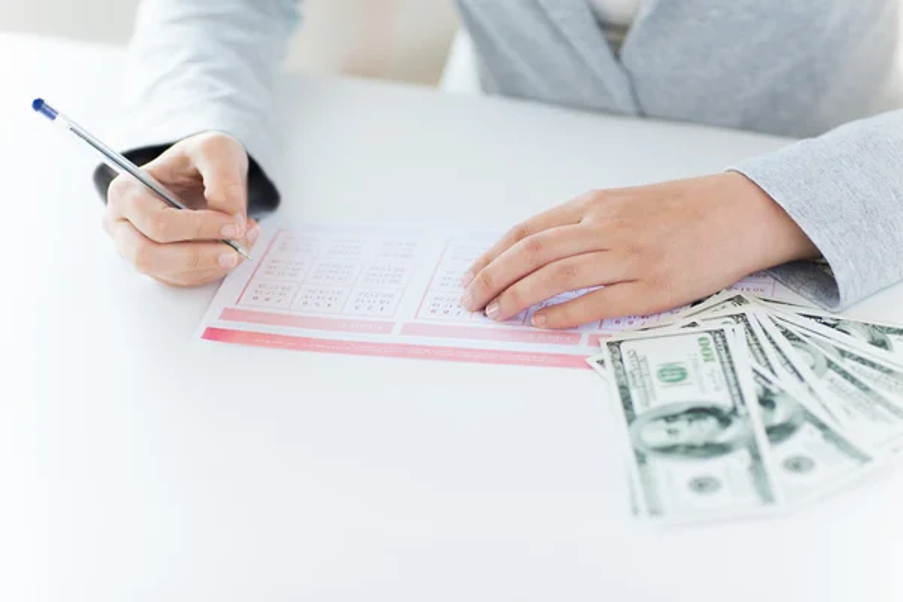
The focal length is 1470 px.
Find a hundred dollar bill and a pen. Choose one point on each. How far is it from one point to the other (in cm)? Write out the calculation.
Hundred dollar bill: pixel (691, 425), depth ≈ 69.6 cm
Pen: pixel (119, 161), depth ≈ 78.6 cm
Difference across the image ≈ 32.1 cm
Depth difference = 78.6 - 69.6 = 9.0 cm
Total distance = sqrt(difference across the image^2 + depth difference^2) = sqrt(32.1^2 + 9.0^2) = 33.3 cm
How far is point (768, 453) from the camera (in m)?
0.677
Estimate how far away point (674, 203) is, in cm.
79.4
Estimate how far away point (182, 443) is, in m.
0.716
